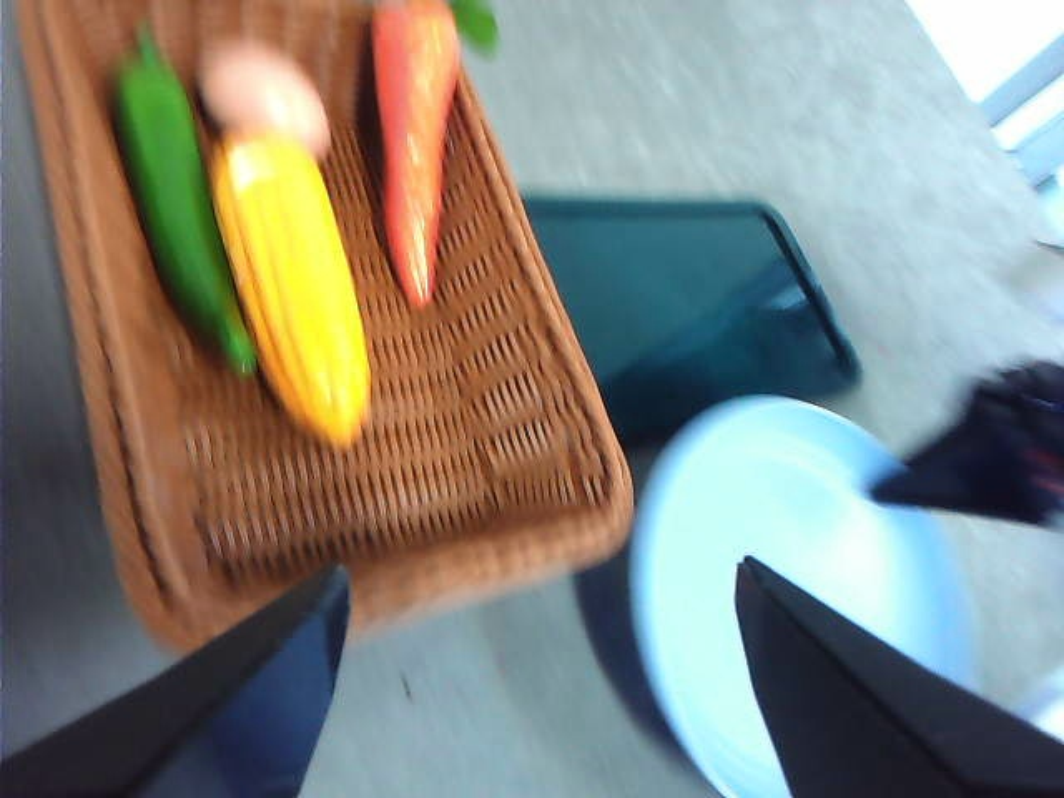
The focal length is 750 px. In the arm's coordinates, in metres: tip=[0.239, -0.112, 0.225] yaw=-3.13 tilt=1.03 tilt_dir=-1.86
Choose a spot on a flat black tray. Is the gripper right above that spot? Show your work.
Flat black tray: pixel (699, 298)
Going straight down, the gripper lands at: (296, 775)
Error right in the picture ≈ 0.209 m
Error up in the picture ≈ 0.301 m
Picture right, in the arm's axes = (cos(yaw), sin(yaw)) = (cos(-3.13), sin(-3.13)) = (-1.000, -0.012)
Picture up, in the arm's axes = (-sin(yaw), cos(yaw)) = (0.012, -1.000)
Move = error right × picture right + error up × picture up = 0.209 × (-1.000, -0.012) + 0.301 × (0.012, -1.000) = (-0.205, -0.304) m
New position = tip + move = (0.239, -0.112) + (-0.205, -0.304) = (0.034, -0.416) m
Distance to move = √((-0.205)² + (-0.304)²) = 0.367 m
Lined up (within 0.02 m)? 0.367 ≥ 0.02, so no
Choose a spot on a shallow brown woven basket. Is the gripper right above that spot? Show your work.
Shallow brown woven basket: pixel (499, 482)
Going straight down, the gripper lands at: (296, 775)
Error right in the picture ≈ 0.066 m
Error up in the picture ≈ 0.125 m
Picture right, in the arm's axes = (cos(yaw), sin(yaw)) = (cos(-3.13), sin(-3.13)) = (-1.000, -0.012)
Picture up, in the arm's axes = (-sin(yaw), cos(yaw)) = (0.012, -1.000)
Move = error right × picture right + error up × picture up = 0.066 × (-1.000, -0.012) + 0.125 × (0.012, -1.000) = (-0.065, -0.126) m
New position = tip + move = (0.239, -0.112) + (-0.065, -0.126) = (0.174, -0.238) m
Distance to move = √((-0.065)² + (-0.126)²) = 0.142 m
Lined up (within 0.02 m)? 0.142 ≥ 0.02, so no
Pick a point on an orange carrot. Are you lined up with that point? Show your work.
Orange carrot: pixel (413, 133)
Going straight down, the gripper lands at: (296, 775)
Error right in the picture ≈ -0.009 m, after correcting for the viewing angle (in raw pixels, the point is right of the landing spot)
Error up in the picture ≈ 0.272 m
Picture right, in the arm's axes = (cos(yaw), sin(yaw)) = (cos(-3.13), sin(-3.13)) = (-1.000, -0.012)
Picture up, in the arm's axes = (-sin(yaw), cos(yaw)) = (0.012, -1.000)
Move = error right × picture right + error up × picture up = -0.009 × (-1.000, -0.012) + 0.272 × (0.012, -1.000) = (0.012, -0.272) m
New position = tip + move = (0.239, -0.112) + (0.012, -0.272) = (0.251, -0.384) m
Distance to move = √(0.012² + (-0.272)²) = 0.272 m
Lined up (within 0.02 m)? 0.272 ≥ 0.02, so no
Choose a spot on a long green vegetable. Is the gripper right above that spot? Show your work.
Long green vegetable: pixel (177, 192)
Going straight down, the gripper lands at: (296, 775)
Error right in the picture ≈ -0.097 m
Error up in the picture ≈ 0.205 m
Picture right, in the arm's axes = (cos(yaw), sin(yaw)) = (cos(-3.13), sin(-3.13)) = (-1.000, -0.012)
Picture up, in the arm's axes = (-sin(yaw), cos(yaw)) = (0.012, -1.000)
Move = error right × picture right + error up × picture up = -0.097 × (-1.000, -0.012) + 0.205 × (0.012, -1.000) = (0.099, -0.204) m
New position = tip + move = (0.239, -0.112) + (0.099, -0.204) = (0.338, -0.316) m
Distance to move = √(0.099² + (-0.204)²) = 0.227 m
Lined up (within 0.02 m)? 0.227 ≥ 0.02, so no
